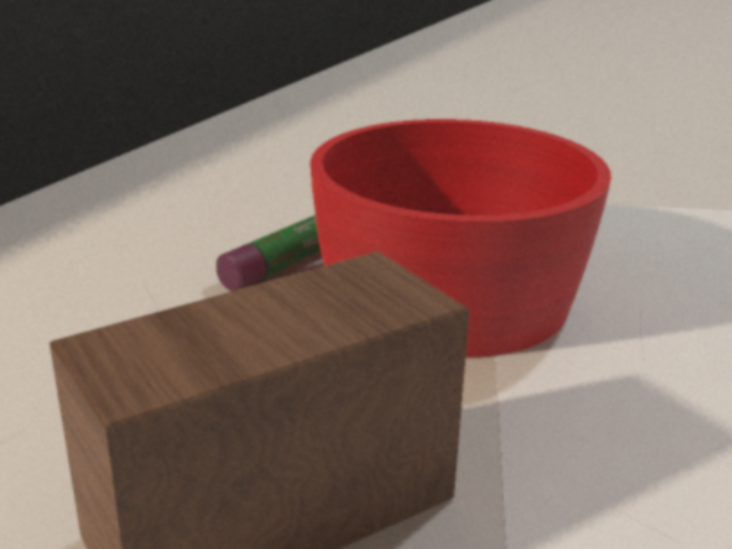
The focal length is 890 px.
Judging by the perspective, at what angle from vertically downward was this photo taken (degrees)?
63
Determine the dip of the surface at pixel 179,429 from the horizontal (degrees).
90
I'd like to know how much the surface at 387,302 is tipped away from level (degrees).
0
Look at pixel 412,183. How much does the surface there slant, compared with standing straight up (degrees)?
8
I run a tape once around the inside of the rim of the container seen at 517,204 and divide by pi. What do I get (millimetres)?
99
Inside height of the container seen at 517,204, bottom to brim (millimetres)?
50
